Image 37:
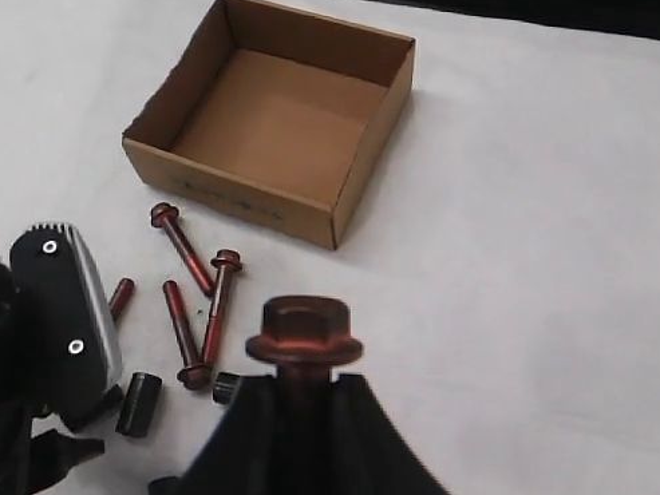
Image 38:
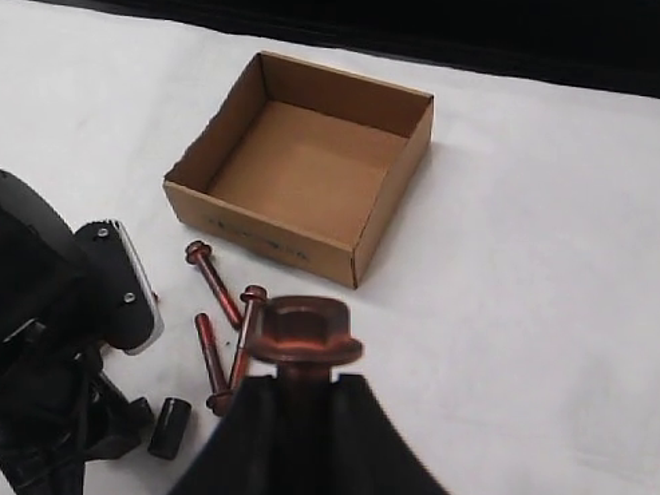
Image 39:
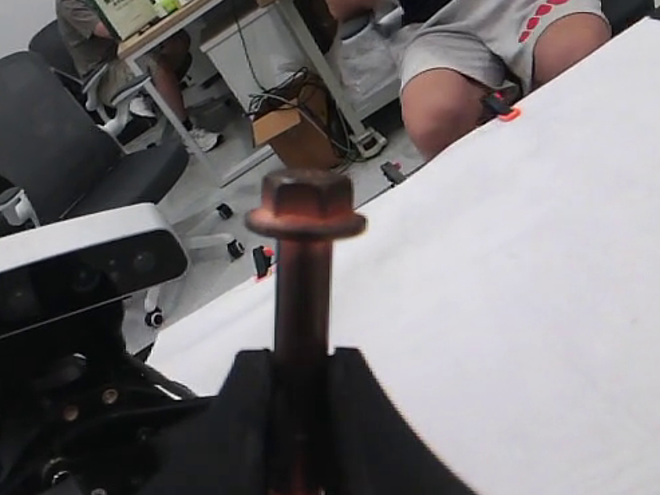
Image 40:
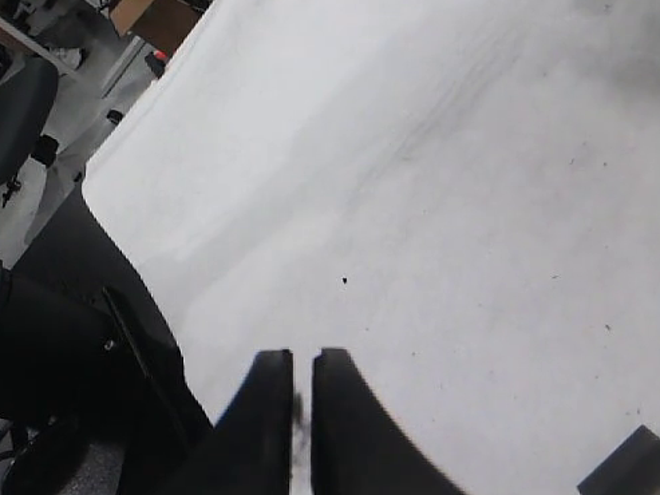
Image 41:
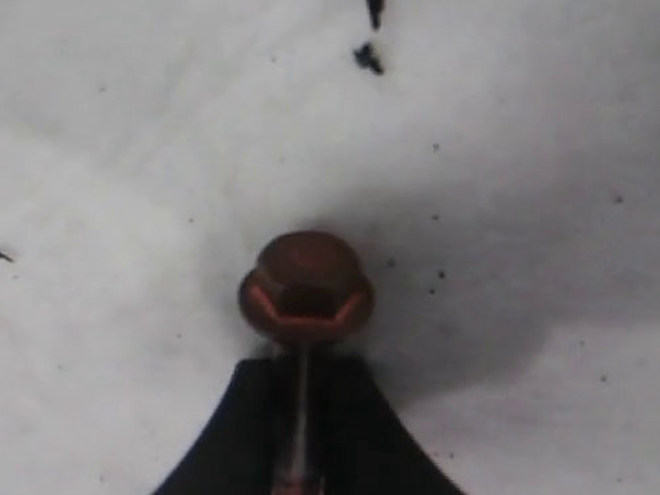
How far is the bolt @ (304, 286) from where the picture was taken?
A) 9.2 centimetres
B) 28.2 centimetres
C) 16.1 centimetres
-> A)
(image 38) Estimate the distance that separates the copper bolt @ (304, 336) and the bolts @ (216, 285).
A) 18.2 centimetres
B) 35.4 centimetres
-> B)
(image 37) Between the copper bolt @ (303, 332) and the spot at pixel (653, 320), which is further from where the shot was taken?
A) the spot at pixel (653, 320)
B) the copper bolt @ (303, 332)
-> A)
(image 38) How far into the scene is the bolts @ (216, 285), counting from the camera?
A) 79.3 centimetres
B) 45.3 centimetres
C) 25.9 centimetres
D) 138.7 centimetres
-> B)
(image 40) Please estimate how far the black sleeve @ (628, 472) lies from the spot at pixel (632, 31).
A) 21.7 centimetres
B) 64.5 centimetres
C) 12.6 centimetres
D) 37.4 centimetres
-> A)
